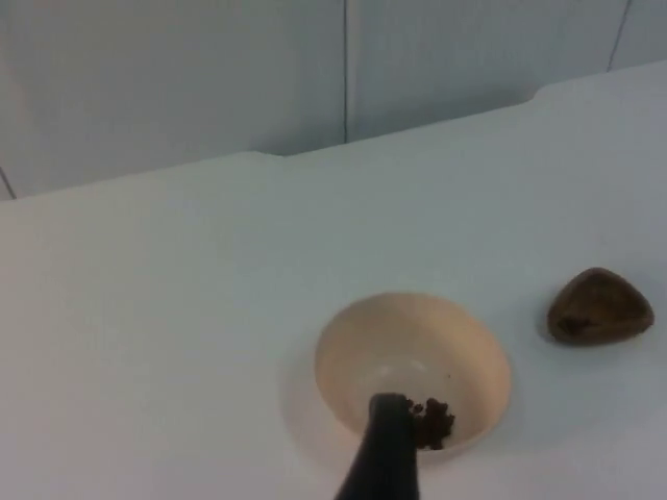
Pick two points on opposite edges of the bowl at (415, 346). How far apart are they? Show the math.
Actual span ≈ 14.3 cm
Edge pixels: (318, 344), (509, 397)
Span in the image = √((509 − 318)² + (397 − 344)²) = 198 px
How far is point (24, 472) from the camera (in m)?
0.48
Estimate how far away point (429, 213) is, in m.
0.70
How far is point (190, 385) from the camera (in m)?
0.54
